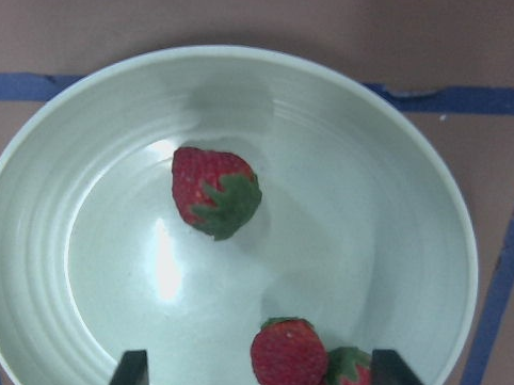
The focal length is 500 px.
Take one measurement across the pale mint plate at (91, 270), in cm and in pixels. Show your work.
Real span ≈ 18.9 cm
Edge pixels: (9, 144), (443, 382)
Apparent span = √((443 − 9)² + (382 − 144)²) = 495 px
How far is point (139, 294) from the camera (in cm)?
21.9
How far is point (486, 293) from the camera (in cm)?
21.5
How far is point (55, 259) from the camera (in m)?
0.210
